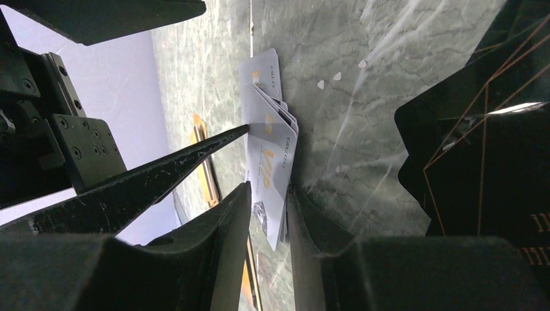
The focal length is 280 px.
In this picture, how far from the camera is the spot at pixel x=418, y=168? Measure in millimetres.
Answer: I'd estimate 72 millimetres.
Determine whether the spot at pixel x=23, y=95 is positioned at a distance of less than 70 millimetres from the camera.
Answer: No
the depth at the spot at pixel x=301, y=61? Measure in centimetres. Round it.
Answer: It's roughly 13 centimetres from the lens.
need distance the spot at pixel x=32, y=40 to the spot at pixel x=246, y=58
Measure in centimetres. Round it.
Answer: Estimated: 57 centimetres.
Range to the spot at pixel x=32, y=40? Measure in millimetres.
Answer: Depth: 511 millimetres.
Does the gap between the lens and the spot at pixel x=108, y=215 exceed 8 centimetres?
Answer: Yes
